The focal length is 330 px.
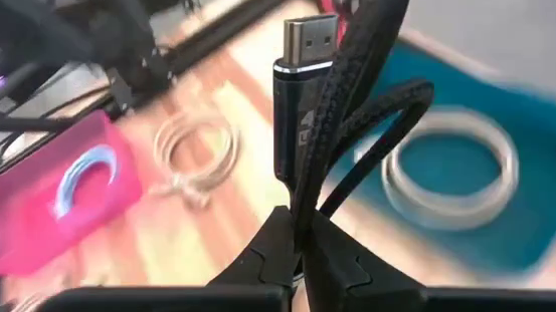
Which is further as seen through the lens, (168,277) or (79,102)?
(79,102)

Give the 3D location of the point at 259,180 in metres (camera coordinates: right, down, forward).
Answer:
(-0.026, 0.035, 0.467)

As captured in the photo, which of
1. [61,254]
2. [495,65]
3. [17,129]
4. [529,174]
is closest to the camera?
[529,174]

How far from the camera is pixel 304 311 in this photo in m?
0.354

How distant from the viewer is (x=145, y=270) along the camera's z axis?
0.440 metres

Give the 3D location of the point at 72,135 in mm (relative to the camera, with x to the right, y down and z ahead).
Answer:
(-375, -37, 581)

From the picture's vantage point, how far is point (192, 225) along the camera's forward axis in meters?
0.459

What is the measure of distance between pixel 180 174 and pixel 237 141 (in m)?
0.106

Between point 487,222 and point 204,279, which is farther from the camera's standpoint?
point 204,279

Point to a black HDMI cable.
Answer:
(341,103)

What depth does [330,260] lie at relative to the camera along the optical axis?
0.068 metres

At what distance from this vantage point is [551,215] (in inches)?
13.20

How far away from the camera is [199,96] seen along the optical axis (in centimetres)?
61.3

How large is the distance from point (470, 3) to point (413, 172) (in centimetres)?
183.3

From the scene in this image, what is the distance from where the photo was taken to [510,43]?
156.4 cm

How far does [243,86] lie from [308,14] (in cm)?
20.4

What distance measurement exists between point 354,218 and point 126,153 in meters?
0.391

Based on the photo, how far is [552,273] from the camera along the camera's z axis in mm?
310
